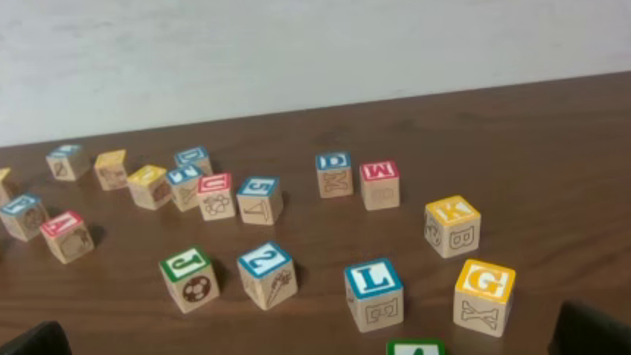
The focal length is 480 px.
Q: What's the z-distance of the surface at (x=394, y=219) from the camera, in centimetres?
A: 40.4 cm
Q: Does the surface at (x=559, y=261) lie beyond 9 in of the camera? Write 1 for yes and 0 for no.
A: 1
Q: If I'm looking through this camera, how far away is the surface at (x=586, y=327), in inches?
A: 3.3 in
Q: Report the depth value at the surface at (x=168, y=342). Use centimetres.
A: 31.4 cm
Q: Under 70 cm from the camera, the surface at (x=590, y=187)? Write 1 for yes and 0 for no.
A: 1
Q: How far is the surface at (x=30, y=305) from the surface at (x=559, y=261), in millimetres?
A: 396 mm
